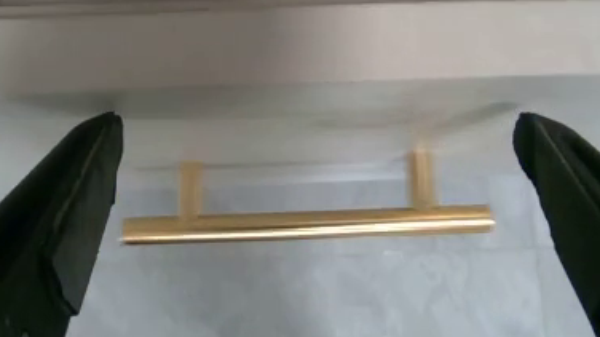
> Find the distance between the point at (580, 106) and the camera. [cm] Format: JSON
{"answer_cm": 14.6}
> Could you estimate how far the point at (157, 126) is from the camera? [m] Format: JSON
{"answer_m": 0.151}
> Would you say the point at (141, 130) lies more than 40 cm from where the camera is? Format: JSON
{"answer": false}
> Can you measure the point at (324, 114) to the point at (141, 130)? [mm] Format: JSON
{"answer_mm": 55}
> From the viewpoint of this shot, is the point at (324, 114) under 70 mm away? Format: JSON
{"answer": false}
